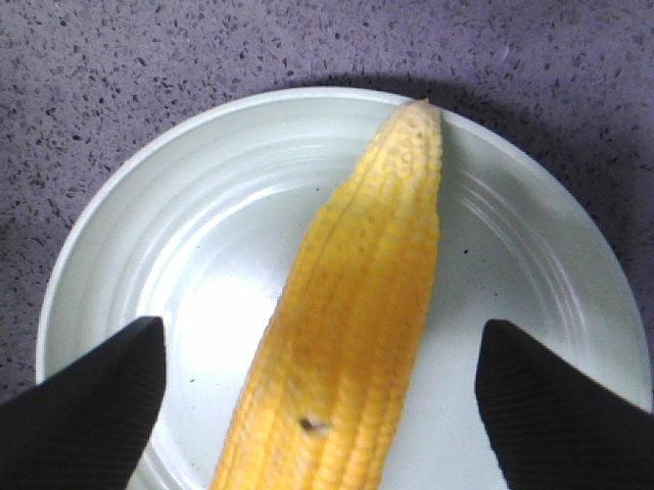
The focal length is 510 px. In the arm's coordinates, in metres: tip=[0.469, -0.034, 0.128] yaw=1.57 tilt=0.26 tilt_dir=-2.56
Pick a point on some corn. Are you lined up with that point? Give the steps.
Corn: pixel (319, 410)
Going straight down, the gripper lands at: (336, 334)
Offset right in the picture ≈ -0.004 m
Offset up in the picture ≈ -0.020 m
Picture right, in the arm's axes = (cos(yaw), sin(yaw)) = (cos(1.57), sin(1.57)) = (0.001, 1.000)
Picture up, in the arm's axes = (-sin(yaw), cos(yaw)) = (-1.000, 0.001)
Move = offset right × picture right + offset up × picture up = -0.004 × (0.001, 1.000) + (-0.020) × (-1.000, 0.001) = (0.020, -0.004) m
Goal = tip + move = (0.469, -0.034) + (0.020, -0.004) = (0.489, -0.038) m
Length of the move = √(0.020² + (-0.004)²) = 0.02040 m
Lined up (within 0.02 m)? 0.02040 ≥ 0.02, so no
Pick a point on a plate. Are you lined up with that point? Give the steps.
Plate: pixel (189, 237)
Going straight down, the gripper lands at: (336, 334)
Offset right in the picture ≈ -0.059 m
Offset up in the picture ≈ 0.017 m
Picture right, in the arm's axes = (cos(yaw), sin(yaw)) = (cos(1.57), sin(1.57)) = (0.001, 1.000)
Picture up, in the arm's axes = (-sin(yaw), cos(yaw)) = (-1.000, 0.001)
Move = offset right × picture right + offset up × picture up = -0.059 × (0.001, 1.000) + 0.017 × (-1.000, 0.001) = (-0.017, -0.059) m
Goal = tip + move = (0.469, -0.034) + (-0.017, -0.059) = (0.452, -0.093) m
Length of the move = √((-0.017)² + (-0.059)²) = 0.061 m
Lined up (within 0.02 m)? 0.061 ≥ 0.02, so no
